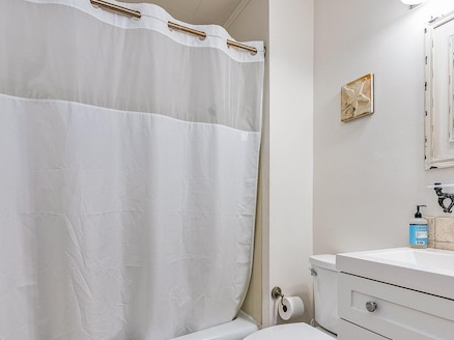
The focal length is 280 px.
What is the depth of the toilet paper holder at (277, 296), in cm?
165.9
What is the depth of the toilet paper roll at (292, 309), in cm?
158.7
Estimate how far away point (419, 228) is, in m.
1.16
